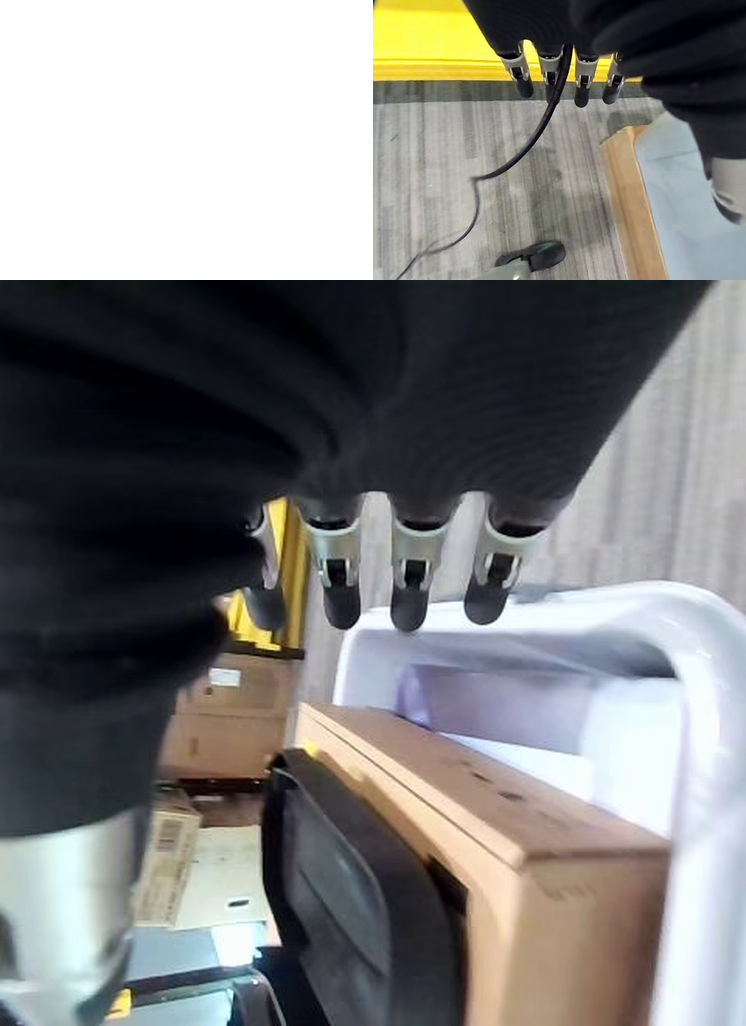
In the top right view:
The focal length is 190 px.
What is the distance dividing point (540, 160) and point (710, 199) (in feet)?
1.410

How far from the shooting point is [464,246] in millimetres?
509

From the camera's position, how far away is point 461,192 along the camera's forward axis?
54.4 centimetres

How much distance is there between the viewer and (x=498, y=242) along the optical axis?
20.63 inches

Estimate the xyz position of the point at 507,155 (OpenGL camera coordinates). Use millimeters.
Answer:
(-156, -49, -589)

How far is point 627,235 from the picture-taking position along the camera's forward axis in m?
0.562

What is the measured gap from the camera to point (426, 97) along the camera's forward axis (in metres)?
0.601

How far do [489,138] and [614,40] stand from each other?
579 millimetres

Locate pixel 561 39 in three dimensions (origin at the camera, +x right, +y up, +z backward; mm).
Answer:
(1, 40, -80)

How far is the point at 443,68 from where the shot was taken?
0.413 metres

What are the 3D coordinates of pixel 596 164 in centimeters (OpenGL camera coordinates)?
(12.0, -8.0, -62.0)

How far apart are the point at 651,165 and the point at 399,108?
70.3cm

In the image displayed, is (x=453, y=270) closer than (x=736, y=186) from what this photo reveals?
No

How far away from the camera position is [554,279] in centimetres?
52.2

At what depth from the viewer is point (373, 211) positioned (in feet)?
1.660

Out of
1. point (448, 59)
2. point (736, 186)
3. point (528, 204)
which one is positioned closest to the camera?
point (736, 186)

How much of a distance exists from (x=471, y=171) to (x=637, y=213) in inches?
18.91

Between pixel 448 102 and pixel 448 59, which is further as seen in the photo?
pixel 448 102

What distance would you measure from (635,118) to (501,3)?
687mm

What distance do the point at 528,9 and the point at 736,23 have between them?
5.9 cm

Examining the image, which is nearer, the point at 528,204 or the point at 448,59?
the point at 448,59

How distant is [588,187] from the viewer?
0.598 m

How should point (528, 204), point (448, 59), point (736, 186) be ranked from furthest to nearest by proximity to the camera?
point (528, 204) > point (448, 59) > point (736, 186)
